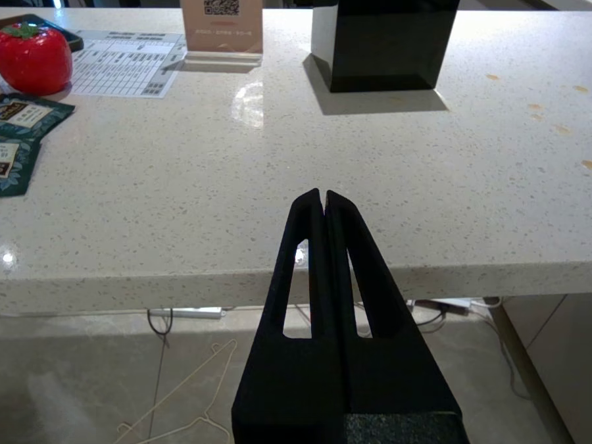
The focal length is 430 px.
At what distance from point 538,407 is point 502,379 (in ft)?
0.342

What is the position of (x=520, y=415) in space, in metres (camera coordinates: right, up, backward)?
(0.583, -0.504, -1.110)

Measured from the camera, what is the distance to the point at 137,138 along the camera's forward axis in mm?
431

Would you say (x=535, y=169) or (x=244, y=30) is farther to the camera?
(x=244, y=30)

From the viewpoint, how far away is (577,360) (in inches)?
37.88

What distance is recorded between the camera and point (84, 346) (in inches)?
47.22

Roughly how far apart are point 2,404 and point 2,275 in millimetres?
1054

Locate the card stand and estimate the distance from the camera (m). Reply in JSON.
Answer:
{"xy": [221, 18], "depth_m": 0.555}

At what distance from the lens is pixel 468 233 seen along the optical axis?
34.5 centimetres

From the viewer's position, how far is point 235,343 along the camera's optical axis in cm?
121.7

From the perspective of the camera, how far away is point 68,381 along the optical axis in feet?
3.695

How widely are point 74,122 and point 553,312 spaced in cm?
107.8

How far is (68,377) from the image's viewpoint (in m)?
1.132

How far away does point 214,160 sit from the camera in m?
0.407

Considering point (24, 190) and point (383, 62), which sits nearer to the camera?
point (24, 190)

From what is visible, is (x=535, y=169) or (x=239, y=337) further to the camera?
(x=239, y=337)

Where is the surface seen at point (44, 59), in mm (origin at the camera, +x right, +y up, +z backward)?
(-278, 179, -462)

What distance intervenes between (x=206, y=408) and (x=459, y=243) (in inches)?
37.47
